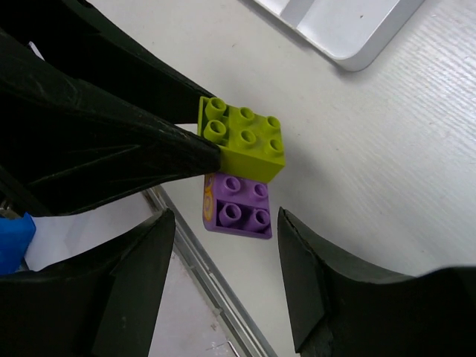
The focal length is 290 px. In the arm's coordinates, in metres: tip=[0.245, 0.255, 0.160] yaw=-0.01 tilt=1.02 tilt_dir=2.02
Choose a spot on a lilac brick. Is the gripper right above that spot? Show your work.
Lilac brick: at (235, 201)
Spot straight below the gripper: (225, 215)
Offset right in the picture ≈ 0.007 m
Offset up in the picture ≈ 0.007 m
Picture right, in the arm's axes = (cos(yaw), sin(yaw)) = (cos(-0.01), sin(-0.01)) = (1.000, -0.010)
Picture up, in the arm's axes = (-sin(yaw), cos(yaw)) = (0.010, 1.000)
Move = offset right × picture right + offset up × picture up = 0.007 × (1.000, -0.010) + 0.007 × (0.010, 1.000) = (0.007, 0.007) m
Target = tip + move = (0.245, 0.255) + (0.007, 0.007) = (0.252, 0.262) m
Length of the move = √(0.007² + 0.007²) = 0.010 m
Lined up (within 0.02 m)? 0.010 < 0.02, so yes
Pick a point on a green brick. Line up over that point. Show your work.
Green brick: at (248, 139)
Spot straight below the gripper: (225, 215)
Offset right in the picture ≈ 0.010 m
Offset up in the picture ≈ 0.039 m
Picture right, in the arm's axes = (cos(yaw), sin(yaw)) = (cos(-0.01), sin(-0.01)) = (1.000, -0.010)
Picture up, in the arm's axes = (-sin(yaw), cos(yaw)) = (0.010, 1.000)
Move = offset right × picture right + offset up × picture up = 0.010 × (1.000, -0.010) + 0.039 × (0.010, 1.000) = (0.010, 0.039) m
Target = tip + move = (0.245, 0.255) + (0.010, 0.039) = (0.255, 0.294) m
Length of the move = √(0.010² + 0.039²) = 0.040 m
Lined up to begin with (within 0.02 m)? 0.040 ≥ 0.02, so no
